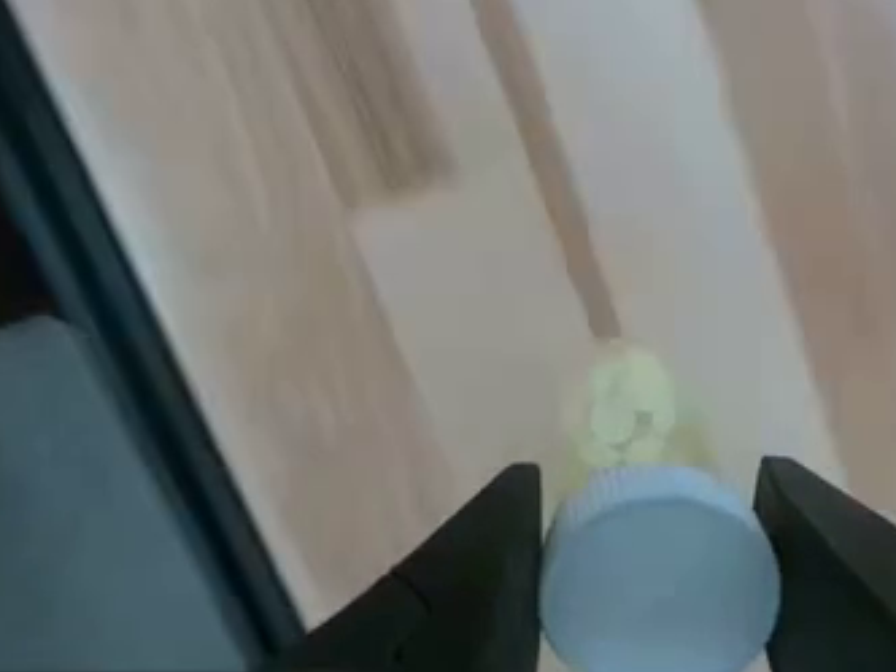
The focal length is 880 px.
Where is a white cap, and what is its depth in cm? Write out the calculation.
Position in the image: (662, 568)
Edges: (541, 581), (778, 581)
Apparent size = 778 - 541 = 237 px
Real size ≈ 2.5 cm
Distance = focal length × real size / apparent size = 880 × 2.5 / 237 = 9.3 cm
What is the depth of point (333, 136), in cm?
19.1
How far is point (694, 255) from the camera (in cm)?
18.9
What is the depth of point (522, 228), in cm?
19.2
